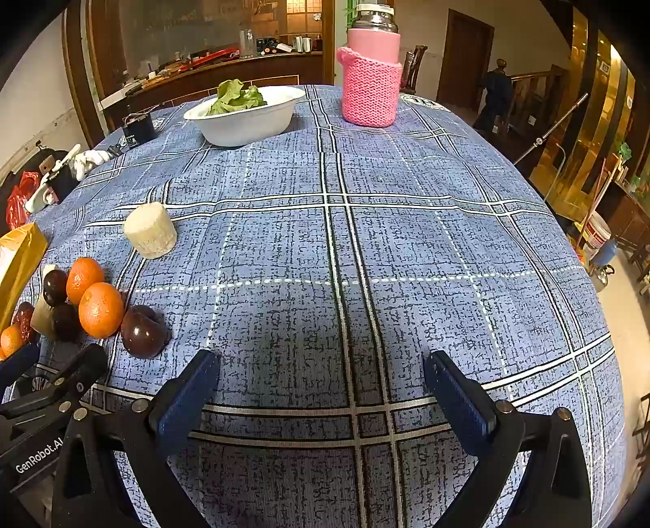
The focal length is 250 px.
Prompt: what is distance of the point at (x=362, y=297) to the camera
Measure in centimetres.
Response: ~13.5 centimetres

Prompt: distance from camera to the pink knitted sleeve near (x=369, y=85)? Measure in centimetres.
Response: ~23.8 centimetres

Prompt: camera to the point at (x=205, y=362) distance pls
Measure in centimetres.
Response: ~9.4 centimetres

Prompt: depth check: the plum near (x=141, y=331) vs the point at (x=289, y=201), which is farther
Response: The point at (x=289, y=201)

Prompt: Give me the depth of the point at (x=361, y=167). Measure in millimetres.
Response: ~217 millimetres

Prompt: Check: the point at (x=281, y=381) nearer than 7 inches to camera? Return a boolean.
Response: True

